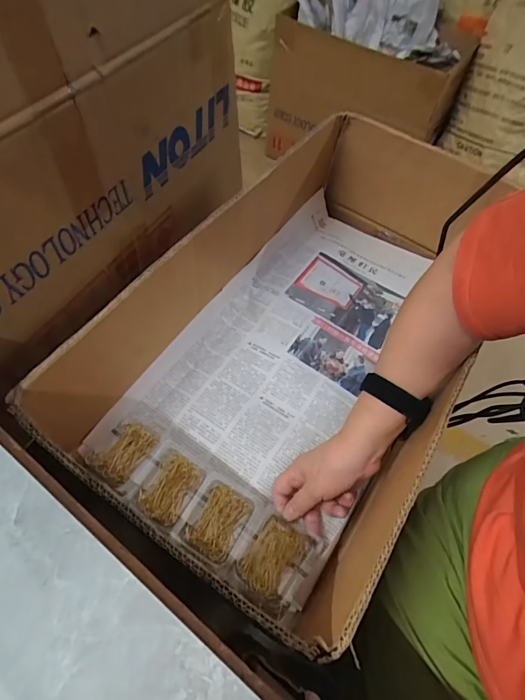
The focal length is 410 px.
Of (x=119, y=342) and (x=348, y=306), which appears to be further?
(x=348, y=306)

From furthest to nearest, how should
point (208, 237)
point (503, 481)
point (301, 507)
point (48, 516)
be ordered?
point (208, 237), point (301, 507), point (503, 481), point (48, 516)

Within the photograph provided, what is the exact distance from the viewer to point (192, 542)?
440 millimetres

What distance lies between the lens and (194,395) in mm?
551

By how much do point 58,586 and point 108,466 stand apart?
28.0 centimetres

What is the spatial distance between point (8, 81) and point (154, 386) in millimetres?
350

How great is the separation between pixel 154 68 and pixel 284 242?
0.970 ft

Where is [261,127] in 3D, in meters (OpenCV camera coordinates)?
(-0.003, -1.090, 2.029)

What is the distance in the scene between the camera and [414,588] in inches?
14.70

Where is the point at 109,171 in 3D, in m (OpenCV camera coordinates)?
(-0.176, -0.206, 0.476)

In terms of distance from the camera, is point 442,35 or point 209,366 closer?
point 209,366

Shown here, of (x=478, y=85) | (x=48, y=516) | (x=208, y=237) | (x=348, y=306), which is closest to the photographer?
(x=48, y=516)

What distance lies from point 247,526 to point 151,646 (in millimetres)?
274

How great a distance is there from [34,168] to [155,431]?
1.029ft

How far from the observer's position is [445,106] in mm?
1366

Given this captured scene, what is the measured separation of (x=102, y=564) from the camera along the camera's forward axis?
0.721 ft

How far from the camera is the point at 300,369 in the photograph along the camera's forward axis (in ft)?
1.87

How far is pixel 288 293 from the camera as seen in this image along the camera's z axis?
645 mm

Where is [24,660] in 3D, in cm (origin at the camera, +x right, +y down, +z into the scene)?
(-11.5, 15.0, 19.4)

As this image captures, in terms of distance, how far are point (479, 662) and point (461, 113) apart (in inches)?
66.32

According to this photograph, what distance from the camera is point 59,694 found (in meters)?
0.19

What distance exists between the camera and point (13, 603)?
0.21 m

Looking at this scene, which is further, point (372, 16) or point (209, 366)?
point (372, 16)
